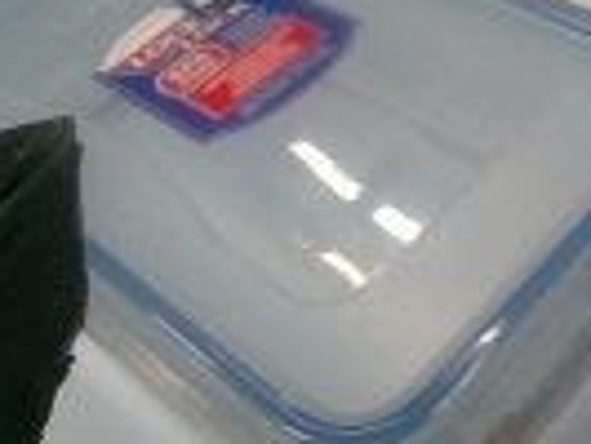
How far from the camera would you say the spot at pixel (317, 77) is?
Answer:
The spot at pixel (317, 77) is at a depth of 22.4 cm.
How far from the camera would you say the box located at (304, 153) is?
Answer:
The box located at (304, 153) is at a depth of 20.9 cm.
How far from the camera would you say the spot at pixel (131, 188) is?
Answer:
The spot at pixel (131, 188) is at a depth of 21.2 cm.
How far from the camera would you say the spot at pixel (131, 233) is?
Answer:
The spot at pixel (131, 233) is at a depth of 20.5 cm.
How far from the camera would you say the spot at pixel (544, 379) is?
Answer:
The spot at pixel (544, 379) is at a depth of 19.8 cm.
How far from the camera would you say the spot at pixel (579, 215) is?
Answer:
The spot at pixel (579, 215) is at a depth of 18.7 cm.
